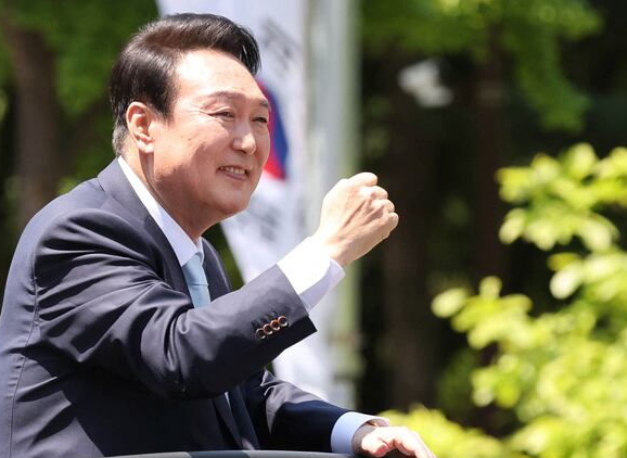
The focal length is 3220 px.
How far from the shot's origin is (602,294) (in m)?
10.8

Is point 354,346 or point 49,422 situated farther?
point 354,346

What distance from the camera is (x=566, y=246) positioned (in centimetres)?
3051

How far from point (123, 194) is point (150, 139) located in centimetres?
12

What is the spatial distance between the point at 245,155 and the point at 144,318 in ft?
2.15

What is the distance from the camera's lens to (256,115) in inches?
215

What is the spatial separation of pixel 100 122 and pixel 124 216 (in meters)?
18.9

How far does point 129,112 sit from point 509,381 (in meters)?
5.84

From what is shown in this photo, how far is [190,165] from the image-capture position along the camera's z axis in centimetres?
533

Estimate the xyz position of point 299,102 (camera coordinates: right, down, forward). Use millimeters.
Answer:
(-55, -509, 12962)

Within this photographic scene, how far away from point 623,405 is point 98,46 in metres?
10.6

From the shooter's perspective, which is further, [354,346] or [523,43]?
[523,43]

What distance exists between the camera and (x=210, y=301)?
5627 mm

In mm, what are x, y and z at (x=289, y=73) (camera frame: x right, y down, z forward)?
(-97, -617, 12766)

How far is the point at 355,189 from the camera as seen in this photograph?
16.7ft

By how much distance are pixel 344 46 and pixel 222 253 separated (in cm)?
1492

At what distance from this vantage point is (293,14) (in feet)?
42.0

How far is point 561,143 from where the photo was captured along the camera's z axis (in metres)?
31.9

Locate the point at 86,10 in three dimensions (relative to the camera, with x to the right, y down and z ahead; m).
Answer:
(-1.45, -1.40, 20.59)

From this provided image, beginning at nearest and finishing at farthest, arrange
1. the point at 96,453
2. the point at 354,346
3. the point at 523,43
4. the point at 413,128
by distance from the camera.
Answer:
1. the point at 96,453
2. the point at 354,346
3. the point at 523,43
4. the point at 413,128

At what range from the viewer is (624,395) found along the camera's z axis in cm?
1043

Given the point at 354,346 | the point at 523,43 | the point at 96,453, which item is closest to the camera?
the point at 96,453

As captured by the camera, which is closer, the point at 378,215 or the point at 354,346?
the point at 378,215
